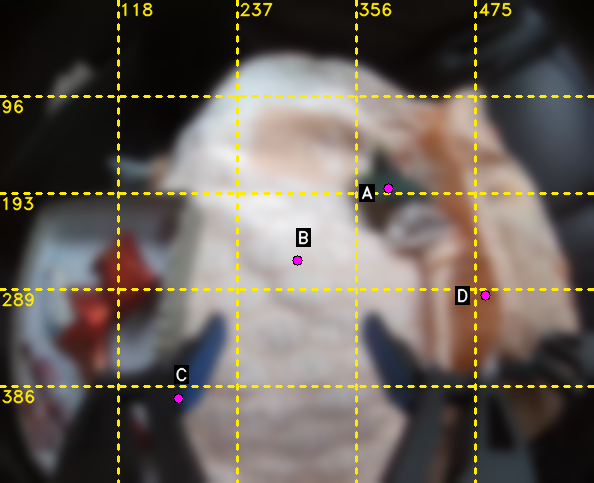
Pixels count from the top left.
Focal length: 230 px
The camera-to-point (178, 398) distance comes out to 57 millimeters.
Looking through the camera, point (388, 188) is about 220 millimeters away.
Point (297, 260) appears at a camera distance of 164 millimeters.
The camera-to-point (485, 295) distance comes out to 133 millimeters.
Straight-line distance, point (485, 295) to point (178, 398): 207 millimeters.
